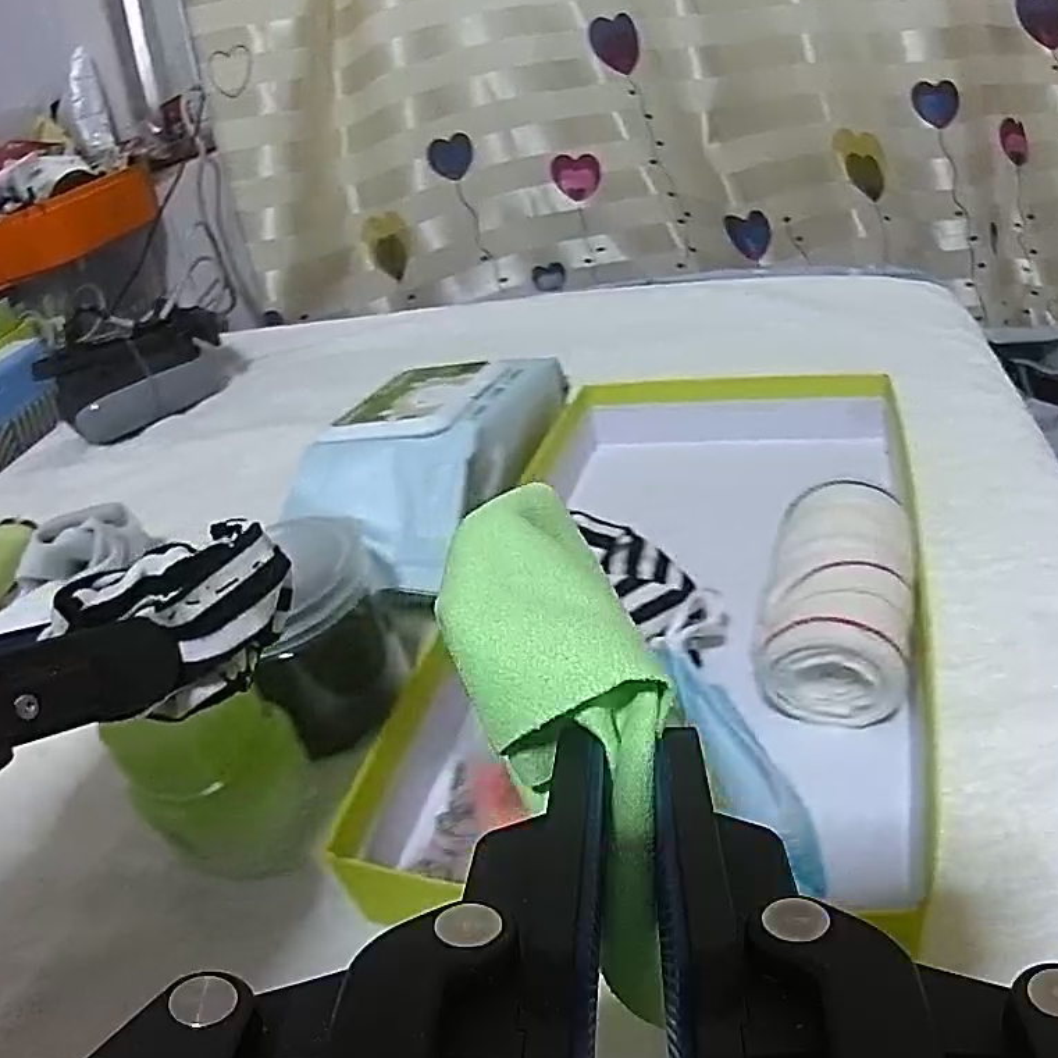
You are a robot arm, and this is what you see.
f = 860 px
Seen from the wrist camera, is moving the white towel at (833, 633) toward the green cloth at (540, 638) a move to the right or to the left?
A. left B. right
A
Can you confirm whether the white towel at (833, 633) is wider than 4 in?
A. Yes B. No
B
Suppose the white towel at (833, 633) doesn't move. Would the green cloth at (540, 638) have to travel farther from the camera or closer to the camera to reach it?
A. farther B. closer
A
